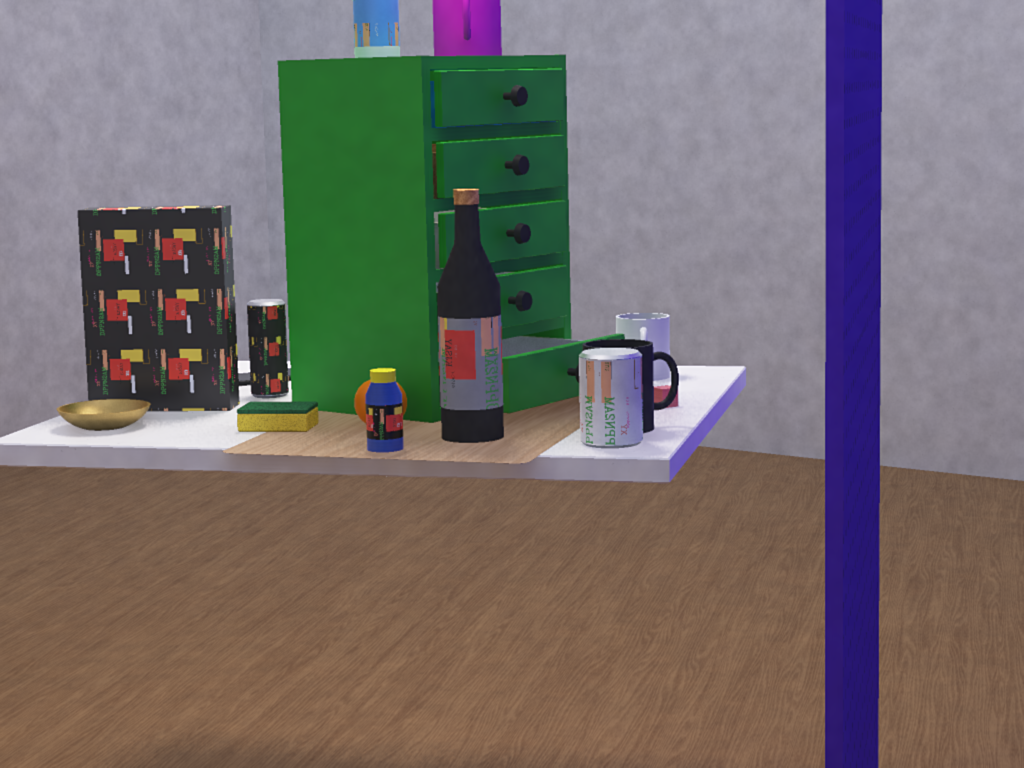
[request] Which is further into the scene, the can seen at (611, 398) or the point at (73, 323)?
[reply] The point at (73, 323).
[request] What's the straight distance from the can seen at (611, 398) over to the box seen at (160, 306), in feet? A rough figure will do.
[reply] Approximately 2 ft.
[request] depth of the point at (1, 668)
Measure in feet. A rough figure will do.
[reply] Approximately 12 ft.
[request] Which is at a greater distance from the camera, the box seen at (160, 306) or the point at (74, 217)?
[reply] The point at (74, 217).
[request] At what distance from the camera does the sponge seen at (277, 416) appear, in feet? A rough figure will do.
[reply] Approximately 8 ft.
